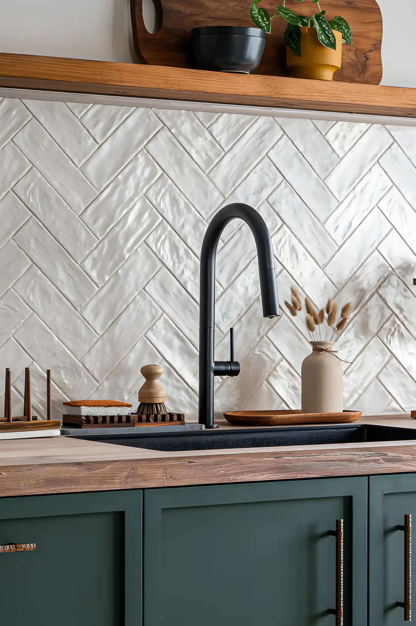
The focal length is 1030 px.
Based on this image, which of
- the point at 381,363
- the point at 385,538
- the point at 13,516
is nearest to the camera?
the point at 13,516

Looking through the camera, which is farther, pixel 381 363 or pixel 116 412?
pixel 381 363

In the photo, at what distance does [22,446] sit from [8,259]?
1.97 ft

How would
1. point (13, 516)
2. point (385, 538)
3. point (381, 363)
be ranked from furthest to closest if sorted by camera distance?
point (381, 363) > point (385, 538) > point (13, 516)

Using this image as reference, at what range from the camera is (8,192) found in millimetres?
2331

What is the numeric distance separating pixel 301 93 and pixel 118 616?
4.37 feet

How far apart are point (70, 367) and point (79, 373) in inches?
1.0

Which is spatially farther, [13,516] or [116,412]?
[116,412]

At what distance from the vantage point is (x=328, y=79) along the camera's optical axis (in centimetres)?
251

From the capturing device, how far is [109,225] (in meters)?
2.42

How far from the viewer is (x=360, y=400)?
8.76 ft

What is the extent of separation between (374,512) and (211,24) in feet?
4.20

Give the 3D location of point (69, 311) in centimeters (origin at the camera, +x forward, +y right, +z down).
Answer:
(237, -32, 0)

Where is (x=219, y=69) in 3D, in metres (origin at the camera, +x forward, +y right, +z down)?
(2.38, 0.03, -0.56)

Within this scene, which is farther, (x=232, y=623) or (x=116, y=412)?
(x=116, y=412)

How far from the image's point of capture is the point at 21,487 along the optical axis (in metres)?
1.55

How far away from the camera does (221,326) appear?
253 cm

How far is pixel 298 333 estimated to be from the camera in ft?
8.59

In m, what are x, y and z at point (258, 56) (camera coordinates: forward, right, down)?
(2.40, 0.12, -0.59)

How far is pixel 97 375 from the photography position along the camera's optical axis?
94.1 inches

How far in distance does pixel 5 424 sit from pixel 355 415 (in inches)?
32.8

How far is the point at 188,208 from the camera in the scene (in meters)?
2.51

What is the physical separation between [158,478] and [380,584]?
49 centimetres
